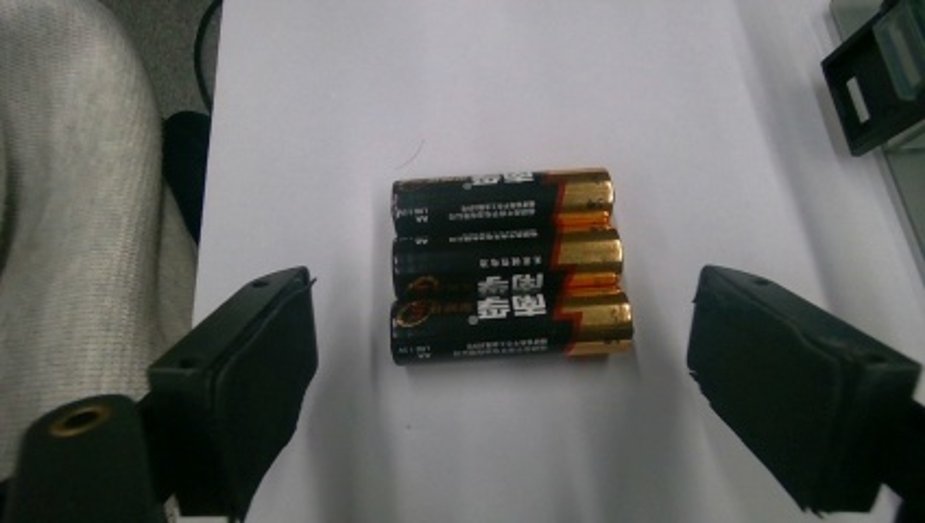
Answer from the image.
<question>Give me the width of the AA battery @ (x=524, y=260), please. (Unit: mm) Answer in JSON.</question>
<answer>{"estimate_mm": 13}</answer>
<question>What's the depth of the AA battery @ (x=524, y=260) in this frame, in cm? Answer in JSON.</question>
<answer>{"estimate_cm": 9.9}</answer>
